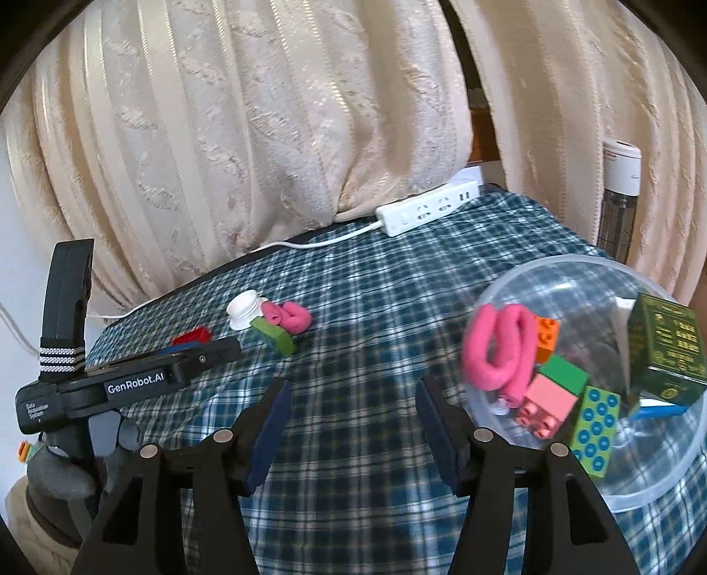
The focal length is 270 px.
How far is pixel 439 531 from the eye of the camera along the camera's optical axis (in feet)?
0.378

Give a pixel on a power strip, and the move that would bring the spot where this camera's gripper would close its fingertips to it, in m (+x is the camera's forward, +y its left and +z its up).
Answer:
(426,207), offset (0.268, -0.111, 0.200)

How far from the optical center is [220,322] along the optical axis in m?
0.378

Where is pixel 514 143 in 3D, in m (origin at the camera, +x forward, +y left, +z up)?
(0.386, -0.306, 0.323)

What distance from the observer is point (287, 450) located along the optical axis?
0.191 m

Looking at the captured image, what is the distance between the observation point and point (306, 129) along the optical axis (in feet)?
1.131

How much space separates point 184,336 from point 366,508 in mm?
337

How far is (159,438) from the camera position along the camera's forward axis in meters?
0.228

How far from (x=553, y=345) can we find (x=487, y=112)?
1.525 feet

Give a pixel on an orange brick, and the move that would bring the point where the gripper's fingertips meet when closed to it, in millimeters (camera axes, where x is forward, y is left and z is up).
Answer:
(547, 338), offset (38, -143, 16)

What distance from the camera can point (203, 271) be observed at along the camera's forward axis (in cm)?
57.5

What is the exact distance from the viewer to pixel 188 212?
470 millimetres

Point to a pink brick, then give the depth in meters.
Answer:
(548,403), 0.123 meters

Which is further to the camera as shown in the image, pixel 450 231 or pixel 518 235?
pixel 450 231

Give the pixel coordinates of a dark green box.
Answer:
(667, 349)

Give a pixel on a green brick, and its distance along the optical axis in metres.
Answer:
(564, 376), 0.129 metres

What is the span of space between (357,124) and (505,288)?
1.201ft

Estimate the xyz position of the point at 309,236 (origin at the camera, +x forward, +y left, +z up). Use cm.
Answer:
(50.3, 8.7, 14.4)

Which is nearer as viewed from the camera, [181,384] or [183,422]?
[181,384]

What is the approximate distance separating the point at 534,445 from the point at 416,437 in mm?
83

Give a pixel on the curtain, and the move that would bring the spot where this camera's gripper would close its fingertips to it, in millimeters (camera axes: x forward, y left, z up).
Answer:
(264, 132), offset (192, 133, 299)

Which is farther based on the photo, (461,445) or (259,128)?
(259,128)

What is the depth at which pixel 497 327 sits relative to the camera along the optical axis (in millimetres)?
159
